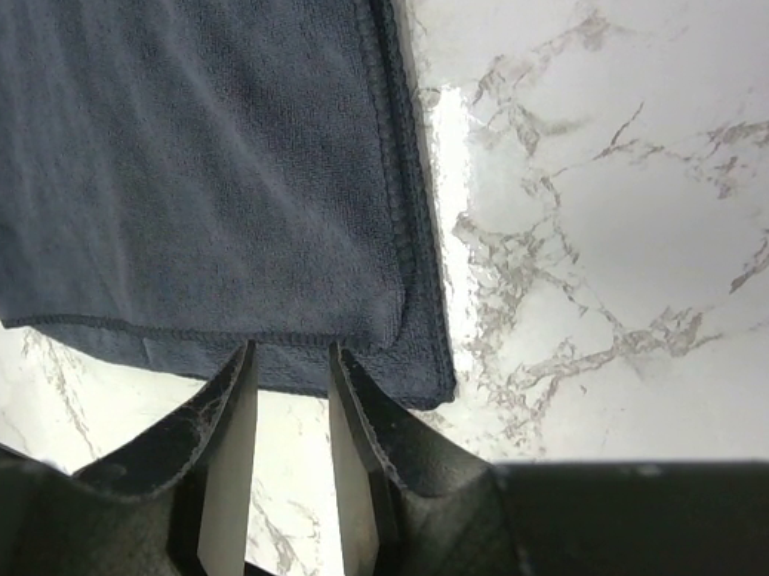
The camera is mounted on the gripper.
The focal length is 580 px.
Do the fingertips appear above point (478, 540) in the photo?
yes
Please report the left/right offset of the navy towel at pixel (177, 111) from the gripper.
45 mm left
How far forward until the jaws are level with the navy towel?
119 mm
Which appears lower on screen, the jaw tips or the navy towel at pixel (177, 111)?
the jaw tips
